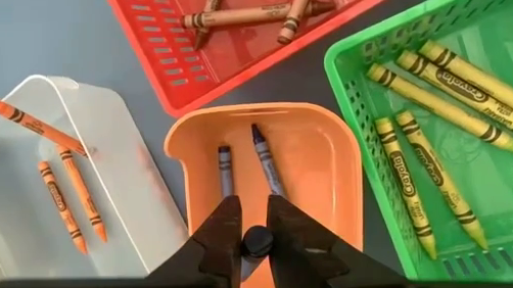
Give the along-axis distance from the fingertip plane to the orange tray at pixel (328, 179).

~4 inches

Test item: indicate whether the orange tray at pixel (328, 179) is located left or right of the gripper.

right

